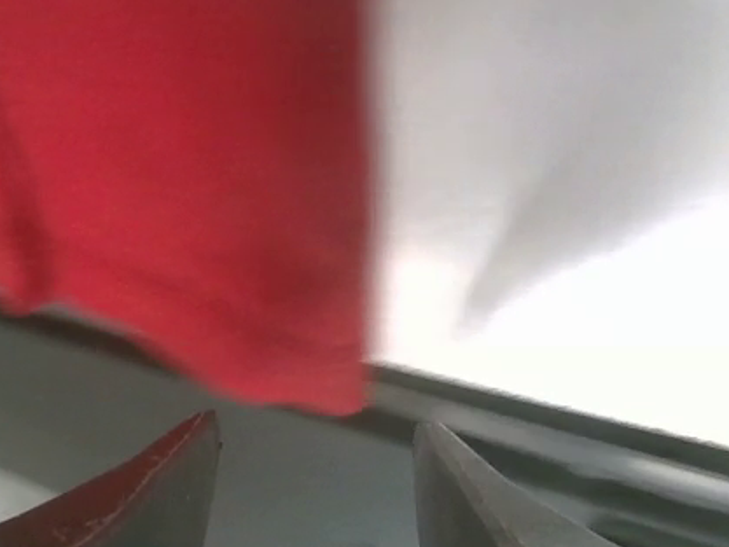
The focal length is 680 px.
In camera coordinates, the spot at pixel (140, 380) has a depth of 9.4in.
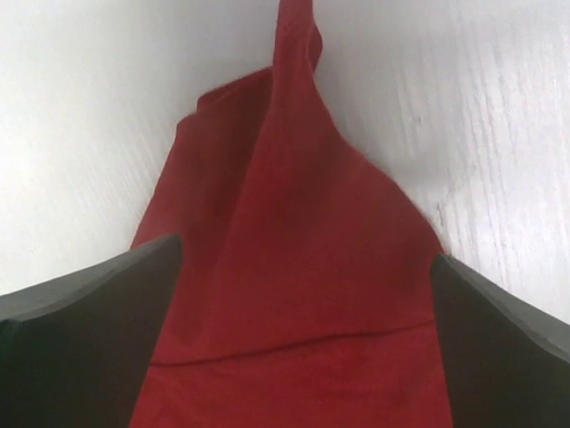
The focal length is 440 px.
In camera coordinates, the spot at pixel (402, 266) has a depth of 7.5in.
